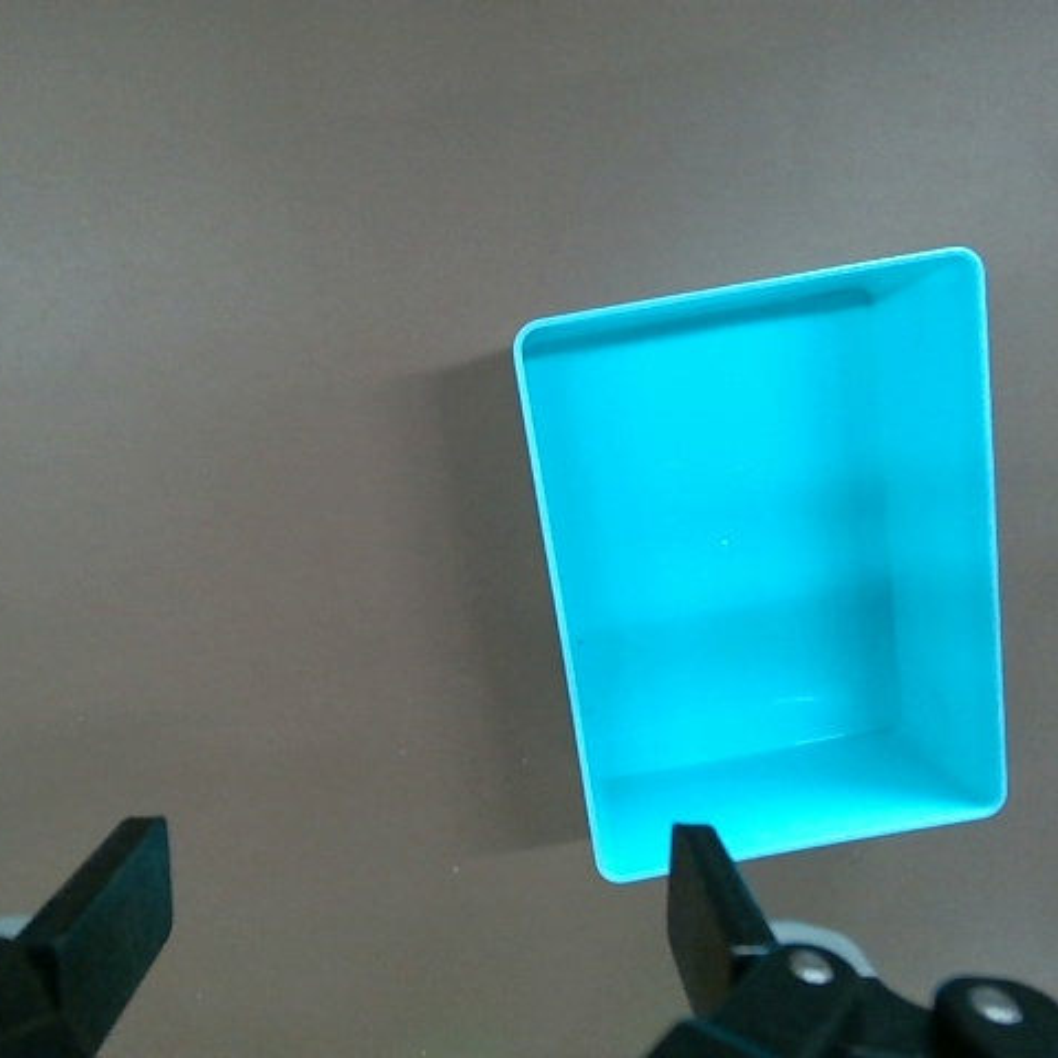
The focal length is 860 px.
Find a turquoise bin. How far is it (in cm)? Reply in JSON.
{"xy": [765, 452], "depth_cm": 54.1}
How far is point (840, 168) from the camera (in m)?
0.51
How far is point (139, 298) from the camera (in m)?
0.51
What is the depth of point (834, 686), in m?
0.57
